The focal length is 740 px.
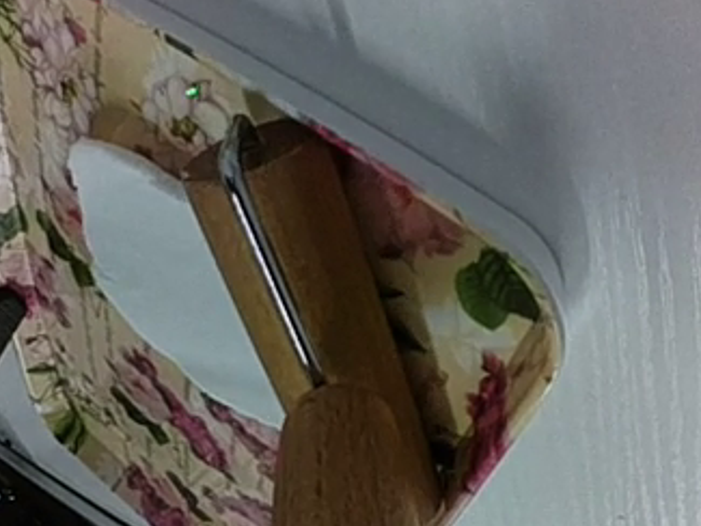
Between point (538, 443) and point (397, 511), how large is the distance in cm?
7.4

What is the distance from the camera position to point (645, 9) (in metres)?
0.104

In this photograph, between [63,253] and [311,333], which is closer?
[311,333]

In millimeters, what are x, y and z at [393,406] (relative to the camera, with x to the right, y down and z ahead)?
(9, 29, 149)

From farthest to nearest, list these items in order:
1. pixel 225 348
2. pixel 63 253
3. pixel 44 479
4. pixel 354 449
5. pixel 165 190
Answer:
pixel 44 479 → pixel 63 253 → pixel 225 348 → pixel 165 190 → pixel 354 449

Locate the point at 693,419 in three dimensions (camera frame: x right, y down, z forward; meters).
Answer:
(0.070, 0.031, 0.139)

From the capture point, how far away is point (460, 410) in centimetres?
16.1

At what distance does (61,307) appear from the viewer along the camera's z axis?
0.306 m

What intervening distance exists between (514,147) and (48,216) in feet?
0.641

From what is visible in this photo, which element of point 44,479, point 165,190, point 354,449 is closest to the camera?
point 354,449

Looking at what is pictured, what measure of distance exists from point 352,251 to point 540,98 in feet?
0.155

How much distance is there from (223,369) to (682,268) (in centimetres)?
15.1

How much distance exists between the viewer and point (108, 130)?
20.9cm

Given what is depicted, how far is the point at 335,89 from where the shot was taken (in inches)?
5.99

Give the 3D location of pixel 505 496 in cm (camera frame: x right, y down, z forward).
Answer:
(4.2, 6.3, 19.2)

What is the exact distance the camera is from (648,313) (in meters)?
0.134

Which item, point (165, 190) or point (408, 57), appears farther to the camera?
point (165, 190)

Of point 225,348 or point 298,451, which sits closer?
point 298,451

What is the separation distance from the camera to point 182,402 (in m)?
0.274

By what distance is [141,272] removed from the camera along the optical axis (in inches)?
8.75

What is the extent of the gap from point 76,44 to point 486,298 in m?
0.136

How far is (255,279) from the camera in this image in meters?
0.136
